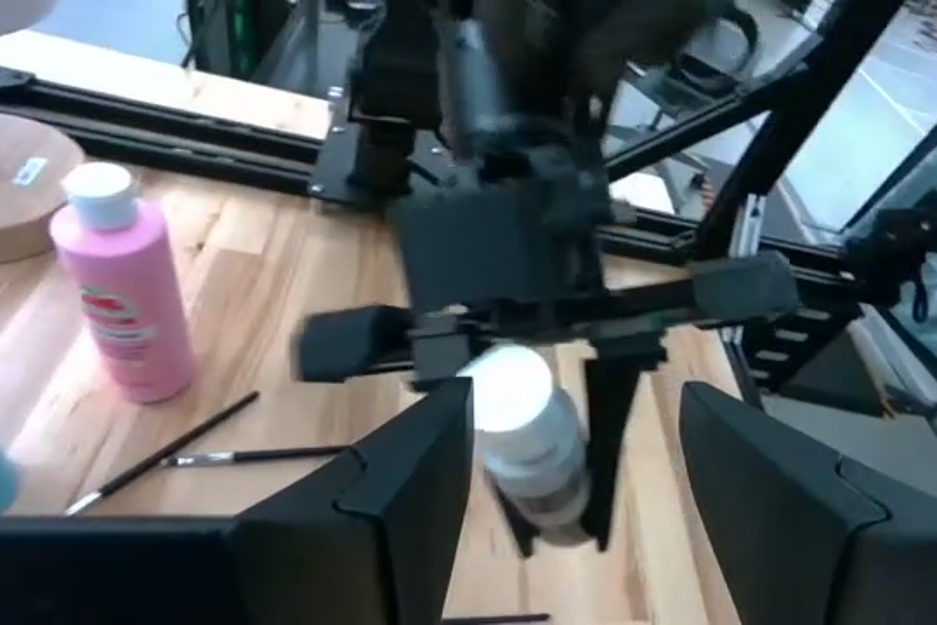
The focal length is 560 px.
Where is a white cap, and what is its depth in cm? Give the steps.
Position in the image: (99, 188)
Edge pixels: (99, 162), (99, 230)
Size in the image = 230 − 162 = 68 px
Actual size ≈ 3.4 cm
Depth = focal length × actual size ÷ size in the image = 560 × 3.4 ÷ 68 = 28.0 cm
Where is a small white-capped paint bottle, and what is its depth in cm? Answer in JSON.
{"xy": [531, 450], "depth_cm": 15.6}
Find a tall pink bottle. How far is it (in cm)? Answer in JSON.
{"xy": [106, 226], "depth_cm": 28.0}
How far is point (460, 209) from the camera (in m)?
0.158
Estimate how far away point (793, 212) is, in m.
2.435
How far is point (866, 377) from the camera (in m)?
1.870
